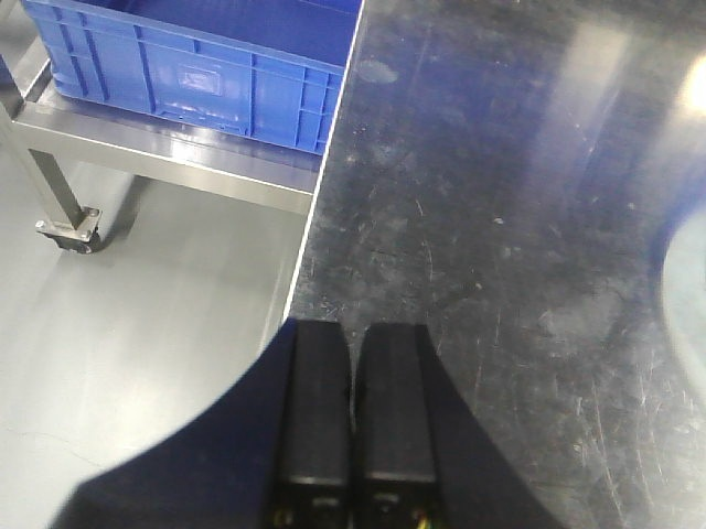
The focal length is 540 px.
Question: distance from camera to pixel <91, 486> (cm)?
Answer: 6.3

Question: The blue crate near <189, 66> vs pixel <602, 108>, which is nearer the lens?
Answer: pixel <602, 108>

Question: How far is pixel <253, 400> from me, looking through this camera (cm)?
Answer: 8.7

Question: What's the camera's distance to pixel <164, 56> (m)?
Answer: 0.665

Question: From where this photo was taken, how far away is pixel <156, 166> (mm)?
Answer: 747

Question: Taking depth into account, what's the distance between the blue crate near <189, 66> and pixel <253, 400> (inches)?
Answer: 25.9

